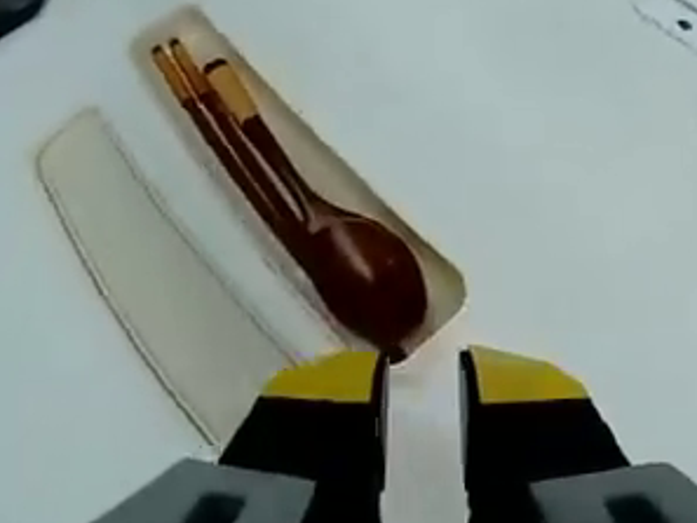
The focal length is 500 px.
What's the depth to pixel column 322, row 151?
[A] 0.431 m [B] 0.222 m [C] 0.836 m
[B] 0.222 m
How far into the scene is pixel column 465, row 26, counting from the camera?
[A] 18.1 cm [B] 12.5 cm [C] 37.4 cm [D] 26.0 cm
[D] 26.0 cm
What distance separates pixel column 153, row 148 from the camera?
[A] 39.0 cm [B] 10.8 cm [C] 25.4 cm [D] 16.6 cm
[C] 25.4 cm
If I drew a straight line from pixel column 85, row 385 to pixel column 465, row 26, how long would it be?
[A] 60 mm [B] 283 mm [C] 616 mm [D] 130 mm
[B] 283 mm
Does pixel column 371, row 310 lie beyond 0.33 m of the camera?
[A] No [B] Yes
[A] No
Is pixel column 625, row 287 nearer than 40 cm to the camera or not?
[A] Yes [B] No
[A] Yes
